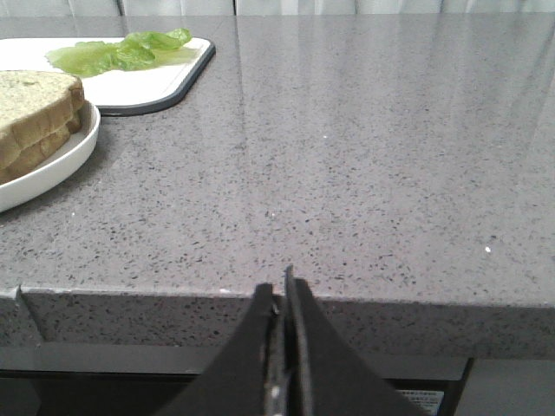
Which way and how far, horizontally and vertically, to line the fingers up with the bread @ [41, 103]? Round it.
For a straight-on approach to the bread @ [41, 103], shift the end effector 0.16 meters left and 0.03 meters up.
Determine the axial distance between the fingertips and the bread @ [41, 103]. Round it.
In the gripper's forward direction, the gap from the tips to the bread @ [41, 103] measures 0.19 meters.
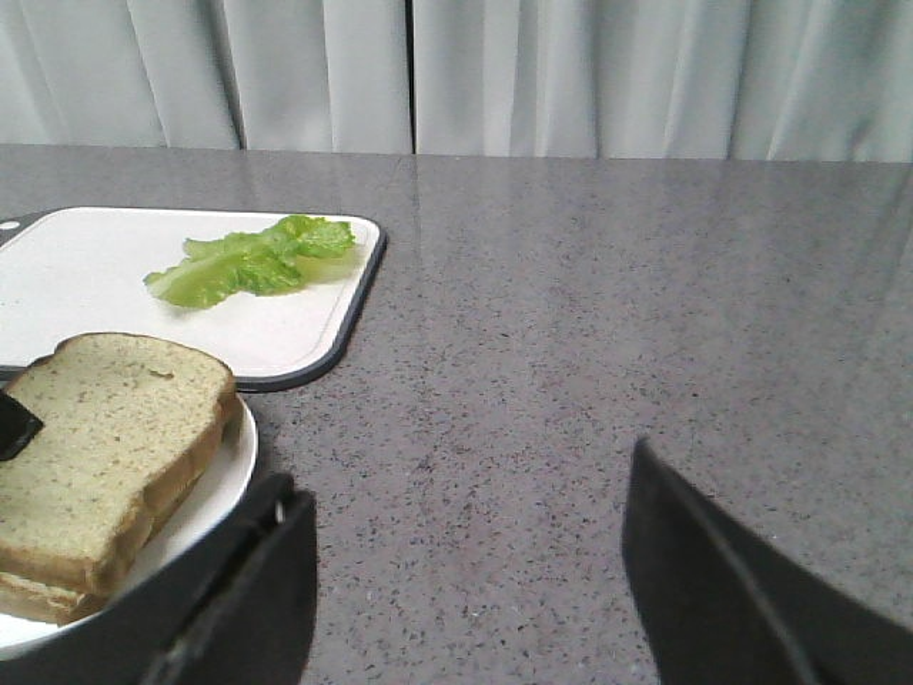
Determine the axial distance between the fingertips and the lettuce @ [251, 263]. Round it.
In the gripper's forward direction, the gap from the tips to the lettuce @ [251, 263] measures 0.40 meters.
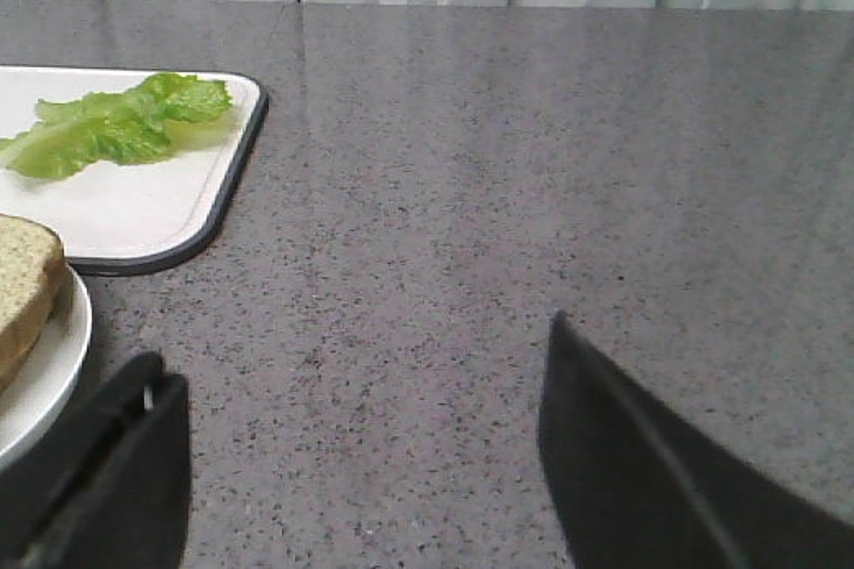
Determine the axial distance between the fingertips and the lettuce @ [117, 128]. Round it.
In the gripper's forward direction, the gap from the tips to the lettuce @ [117, 128] measures 0.40 meters.
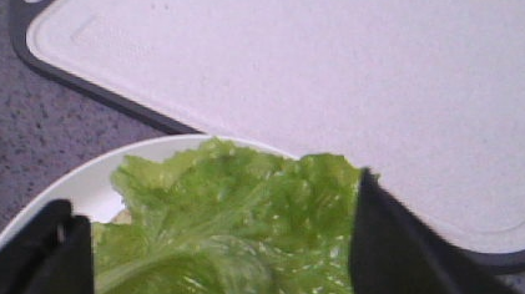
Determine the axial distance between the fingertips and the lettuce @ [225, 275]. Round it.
In the gripper's forward direction, the gap from the tips to the lettuce @ [225, 275] measures 0.08 meters.
